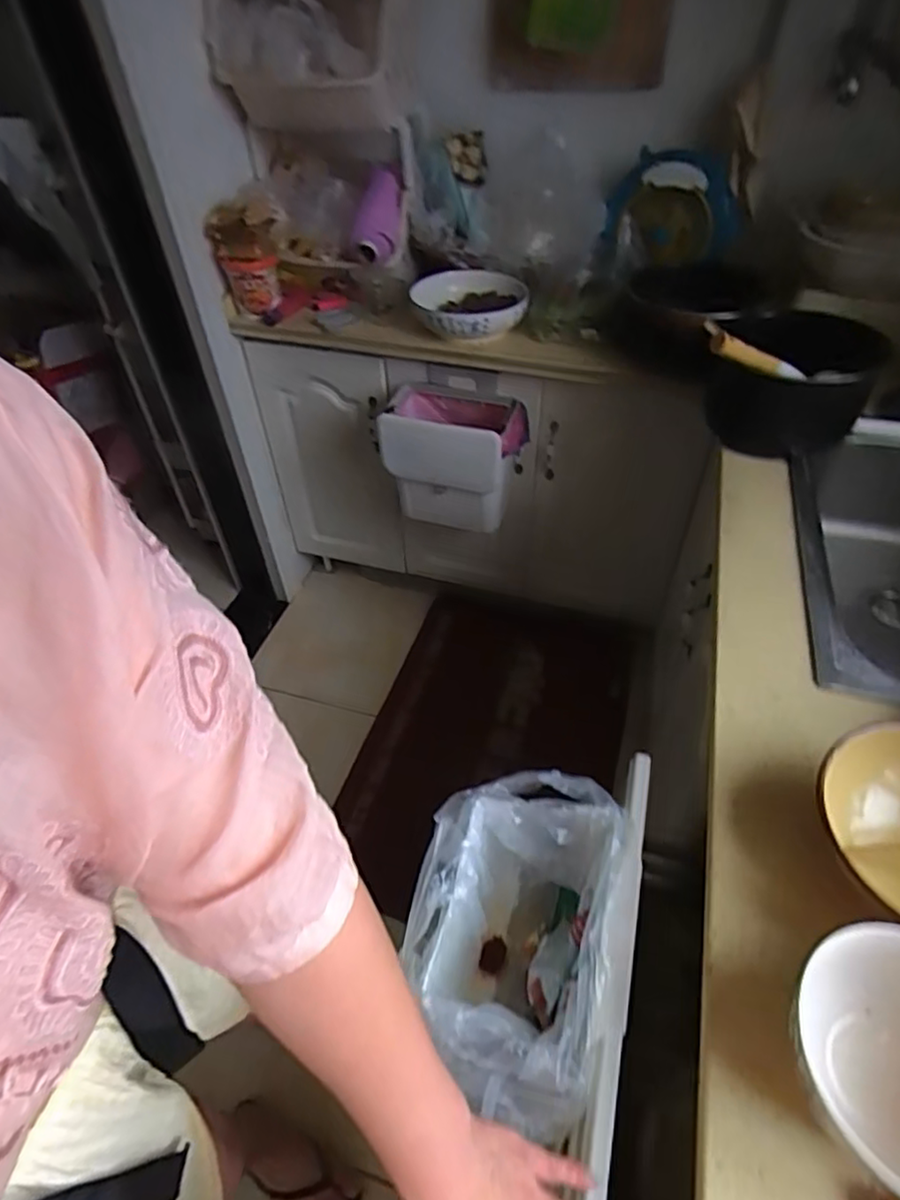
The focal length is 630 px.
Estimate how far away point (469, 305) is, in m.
1.183
